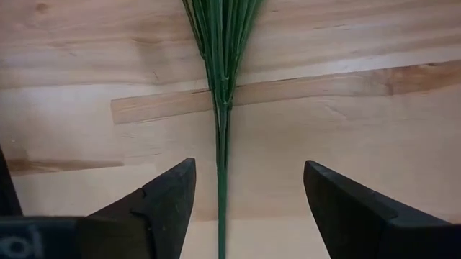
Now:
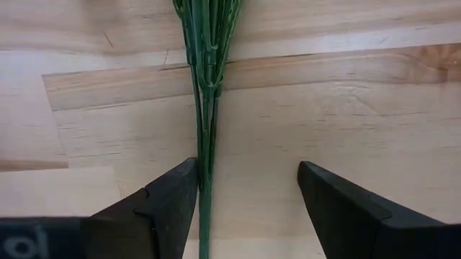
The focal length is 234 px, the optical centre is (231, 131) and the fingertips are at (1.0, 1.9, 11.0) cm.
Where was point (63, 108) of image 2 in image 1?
[122, 122]
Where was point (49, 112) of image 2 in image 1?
[112, 125]
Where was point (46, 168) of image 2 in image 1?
[106, 166]
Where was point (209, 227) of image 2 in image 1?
[226, 210]
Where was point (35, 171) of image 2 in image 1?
[98, 169]
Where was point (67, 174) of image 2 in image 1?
[121, 170]
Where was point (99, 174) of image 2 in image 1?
[144, 169]
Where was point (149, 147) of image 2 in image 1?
[182, 148]
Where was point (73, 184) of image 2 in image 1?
[125, 177]
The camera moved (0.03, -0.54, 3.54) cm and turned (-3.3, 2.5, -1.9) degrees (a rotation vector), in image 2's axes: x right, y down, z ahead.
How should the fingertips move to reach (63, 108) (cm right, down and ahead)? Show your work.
In image 1: (122, 122)
Lens distortion: small
With the camera's turn undone = (122, 122) rotated by (3.3, -2.5, 1.9) degrees = (109, 104)
Disparity in x = 109 − 63 = 46 px
Pixels from centre = 109 − 231 = -122 px
Depth = (focal length × move right − pixels from centre × move ahead) / disparity = (234 × 0.03 − (-122) × 3.54) / 46 = (7.02 − (-431.88)) / 46 = 438.9 / 46 = 9.5 cm
Right of the camera ≈ -7.0 cm
Down from the camera ≈ -1.0 cm
Offset = (right, down, depth) − fingertips = (-7.0, -1.0, 9.5) − (1.0, 1.9, 11.0) = (-8.0, -2.9, -1.5) cm
Between the fingers? no
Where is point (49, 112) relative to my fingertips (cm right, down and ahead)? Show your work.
In image 1: (112, 125)
Lens distortion: small
With the camera's turn undone = (112, 125) rotated by (3.3, -2.5, 1.9) degrees = (99, 107)
Disparity in x = 99 − 49 = 50 px
Pixels from centre = 99 − 231 = -132 px
Depth = (focal length × move right − pixels from centre × move ahead) / disparity = (234 × 0.03 − (-132) × 3.54) / 50 = (7.02 − (-467.28)) / 50 = 474.3 / 50 = 9.5 cm
Right of the camera = (x − centre x) × depth / focal length = (49 − 231) × 9.5 / 234 = -7.4 cm
Down from the camera = (y − centre y) × depth / focal length = (112 − 131) × 9.5 / 234 = -0.8 cm
Offset = (right, down, depth) − fingertips = (-7.4, -0.8, 9.5) − (1.0, 1.9, 11.0) = (-8.4, -2.7, -1.5) cm
Between the fingers? no
